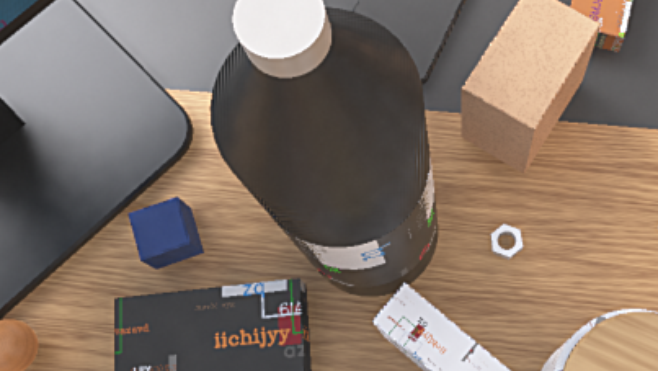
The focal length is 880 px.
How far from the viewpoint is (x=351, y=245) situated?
42.6 cm

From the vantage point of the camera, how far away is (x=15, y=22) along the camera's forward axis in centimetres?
53.8

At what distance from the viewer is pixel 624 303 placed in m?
0.549

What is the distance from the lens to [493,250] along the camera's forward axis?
561mm

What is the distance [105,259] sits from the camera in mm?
609

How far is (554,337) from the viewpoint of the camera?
550mm

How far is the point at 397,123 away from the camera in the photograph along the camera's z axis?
1.131 feet

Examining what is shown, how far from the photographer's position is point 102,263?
0.608m

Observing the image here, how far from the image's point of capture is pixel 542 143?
0.581 m
